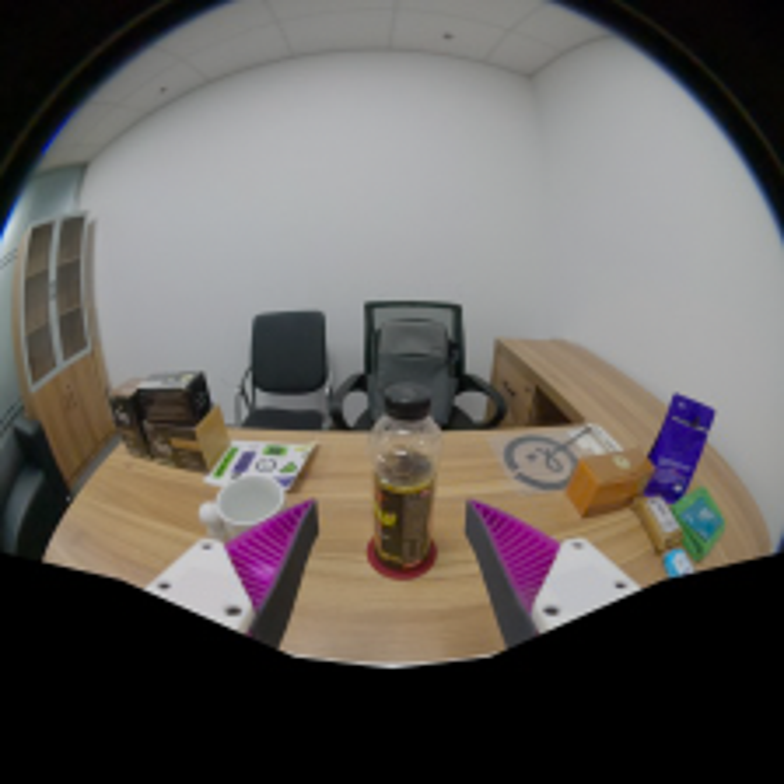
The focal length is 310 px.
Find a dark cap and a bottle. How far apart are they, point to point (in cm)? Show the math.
Dark cap: at (407, 400), depth ~ 24.1 cm
Bottle: at (404, 446), depth ~ 24.0 cm
Gap across the image ~ 3.6 cm
Depth gap = 24.1 - 24.0 = 0.1 cm
Straight-line distance = sqrt(gap across the image**2 + depth gap**2) = sqrt(3.6**2 + 0.1**2) = 3.6 cm
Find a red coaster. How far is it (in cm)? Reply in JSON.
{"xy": [372, 558], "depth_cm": 34.5}
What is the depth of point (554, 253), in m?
1.463
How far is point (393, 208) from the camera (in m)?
1.373
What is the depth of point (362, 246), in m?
1.448
